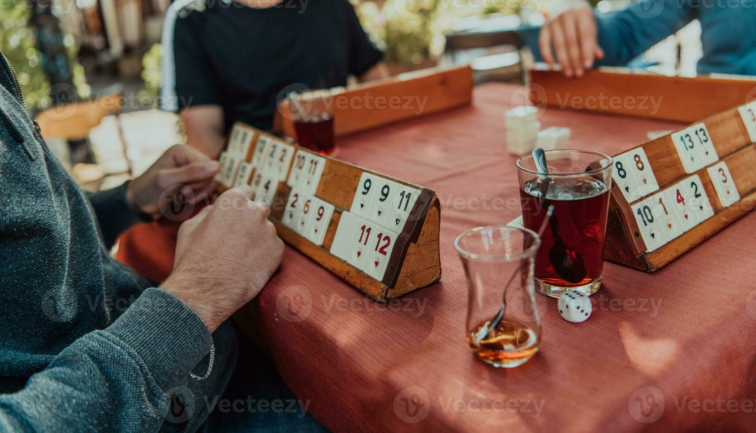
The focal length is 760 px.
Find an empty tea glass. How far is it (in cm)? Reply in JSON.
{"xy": [501, 294], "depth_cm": 46.3}
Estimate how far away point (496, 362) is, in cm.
45.5
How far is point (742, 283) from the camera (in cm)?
50.3
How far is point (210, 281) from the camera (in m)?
0.569
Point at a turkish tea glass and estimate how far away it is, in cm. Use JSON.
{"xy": [568, 217], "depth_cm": 50.1}
